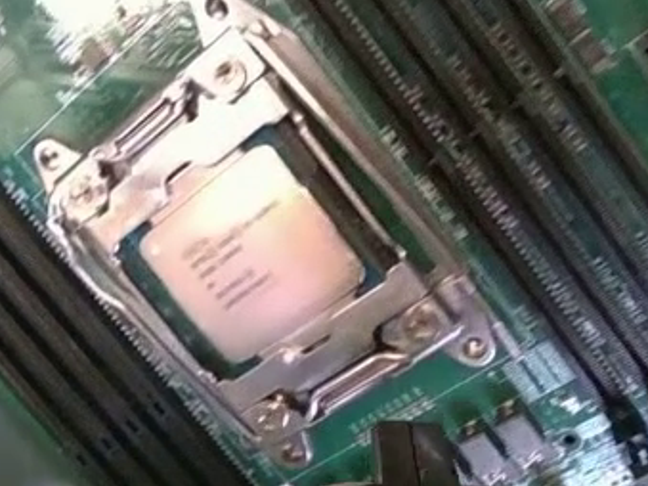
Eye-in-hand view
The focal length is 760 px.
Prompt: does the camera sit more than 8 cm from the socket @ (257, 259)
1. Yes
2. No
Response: 1. Yes

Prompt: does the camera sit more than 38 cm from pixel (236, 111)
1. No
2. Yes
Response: 1. No

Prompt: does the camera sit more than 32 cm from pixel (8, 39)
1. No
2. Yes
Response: 1. No

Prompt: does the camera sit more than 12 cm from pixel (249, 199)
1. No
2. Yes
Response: 2. Yes

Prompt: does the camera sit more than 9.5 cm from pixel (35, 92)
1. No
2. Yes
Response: 2. Yes

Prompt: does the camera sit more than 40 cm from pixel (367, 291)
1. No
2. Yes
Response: 1. No

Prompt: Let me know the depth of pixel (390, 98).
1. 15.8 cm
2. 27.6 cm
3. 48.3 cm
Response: 1. 15.8 cm

